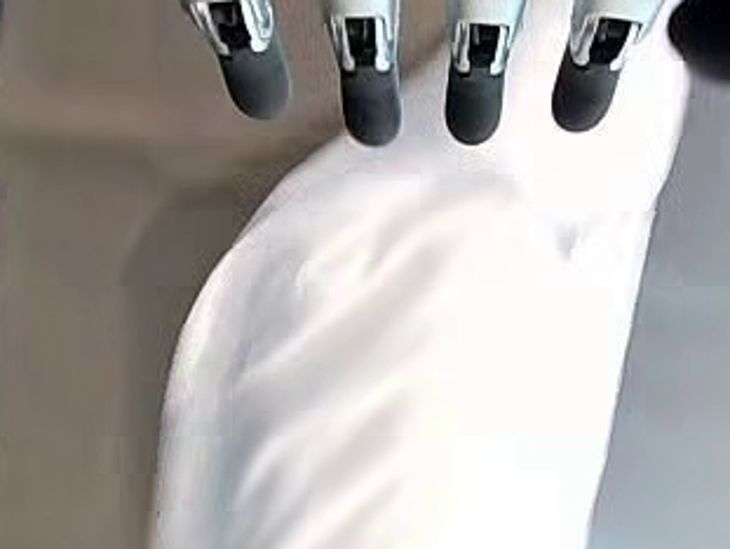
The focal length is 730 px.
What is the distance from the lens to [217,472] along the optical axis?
16.47 inches

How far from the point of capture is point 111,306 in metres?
0.486

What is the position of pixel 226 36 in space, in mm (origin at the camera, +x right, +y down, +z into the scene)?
(-33, -58, 188)

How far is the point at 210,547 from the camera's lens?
421 millimetres

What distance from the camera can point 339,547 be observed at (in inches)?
16.02

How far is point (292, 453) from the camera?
407mm

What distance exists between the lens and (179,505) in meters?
0.429

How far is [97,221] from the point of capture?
489 millimetres

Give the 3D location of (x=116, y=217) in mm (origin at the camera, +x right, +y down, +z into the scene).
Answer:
(-151, -35, 485)

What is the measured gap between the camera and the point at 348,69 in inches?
6.65

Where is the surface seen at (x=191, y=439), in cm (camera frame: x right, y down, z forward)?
(-9.4, 9.2, 42.2)

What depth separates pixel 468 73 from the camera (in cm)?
17.0
